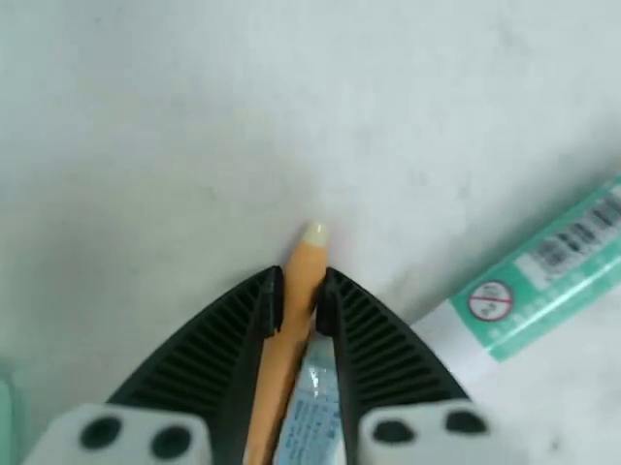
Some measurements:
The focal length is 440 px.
Q: Taking 7.5 in as the threshold, is the orange pencil located at (308,254) beyond it from the camera?
A: no
Q: Straight-line distance, pixel (247,330) to the orange pencil located at (308,254)?
A: 1.5 in
Q: Camera distance of pixel (528,218)?
A: 5.8 in
Q: Do you think pixel (125,56) or pixel (247,330) is closer to the camera?
A: pixel (247,330)
Q: From the camera, how far is pixel (337,121)?
A: 5.6 in
